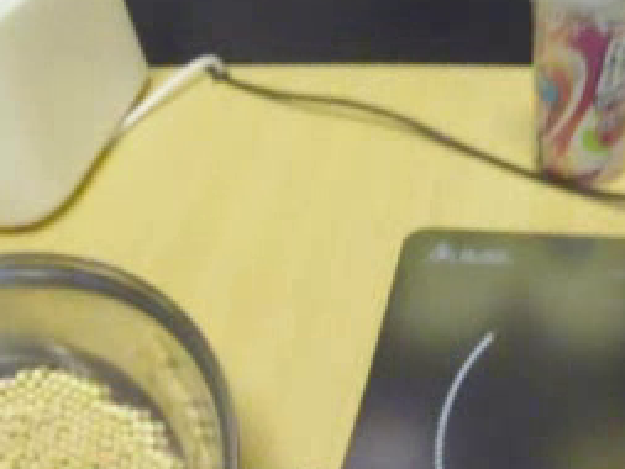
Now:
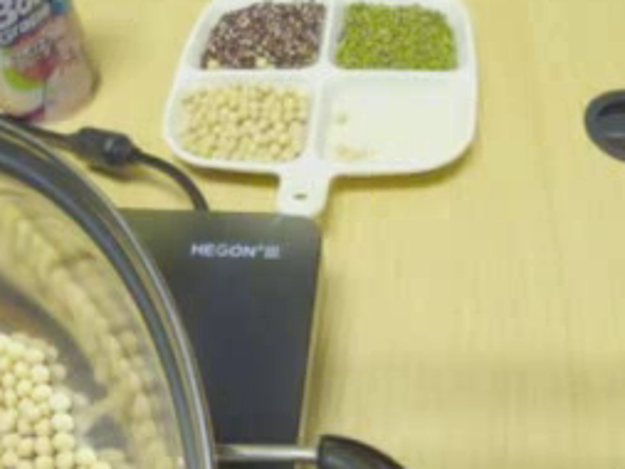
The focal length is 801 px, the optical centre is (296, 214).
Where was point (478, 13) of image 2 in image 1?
out of view
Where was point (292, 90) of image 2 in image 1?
out of view
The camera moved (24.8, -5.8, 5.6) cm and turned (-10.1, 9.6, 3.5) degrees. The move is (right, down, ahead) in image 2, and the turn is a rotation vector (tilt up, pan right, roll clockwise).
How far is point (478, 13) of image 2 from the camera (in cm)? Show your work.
Match in image 1: out of view, so can't triangulate
Depth ~ 43.9 cm
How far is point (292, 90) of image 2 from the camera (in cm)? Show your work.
Match in image 1: out of view, so can't triangulate
Depth ~ 40.2 cm
